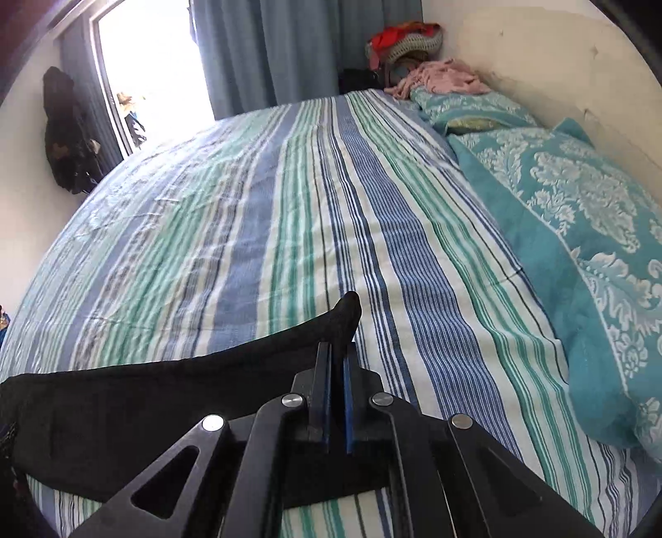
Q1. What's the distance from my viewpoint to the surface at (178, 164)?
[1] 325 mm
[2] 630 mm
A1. 2

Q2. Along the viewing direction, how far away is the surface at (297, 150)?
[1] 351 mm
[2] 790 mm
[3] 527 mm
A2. 3

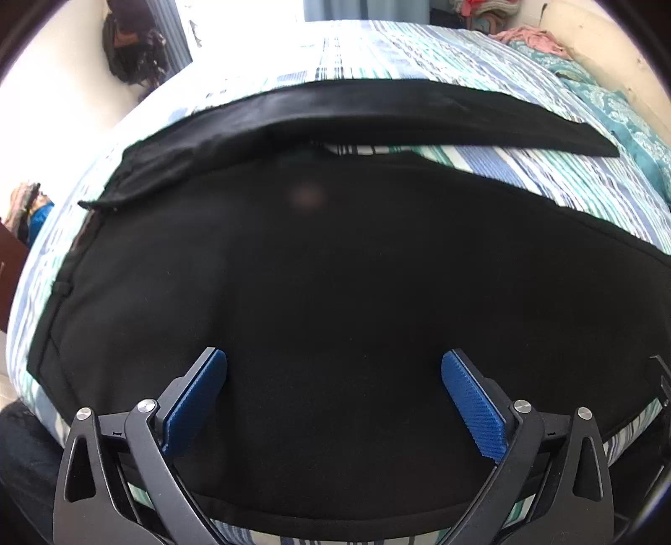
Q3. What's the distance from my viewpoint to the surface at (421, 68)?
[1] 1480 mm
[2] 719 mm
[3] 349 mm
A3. 3

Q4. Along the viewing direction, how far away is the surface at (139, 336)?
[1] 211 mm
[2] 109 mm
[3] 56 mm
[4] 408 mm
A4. 2

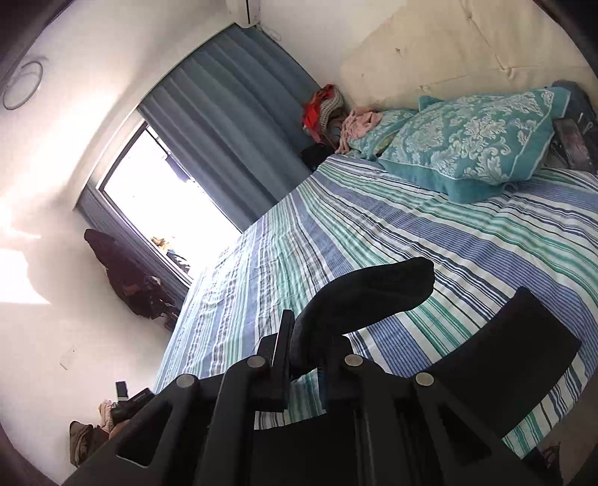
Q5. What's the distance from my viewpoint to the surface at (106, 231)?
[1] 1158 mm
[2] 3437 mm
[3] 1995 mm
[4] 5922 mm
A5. 3

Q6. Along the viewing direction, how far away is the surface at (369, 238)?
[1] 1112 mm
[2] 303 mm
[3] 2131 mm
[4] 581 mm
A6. 4

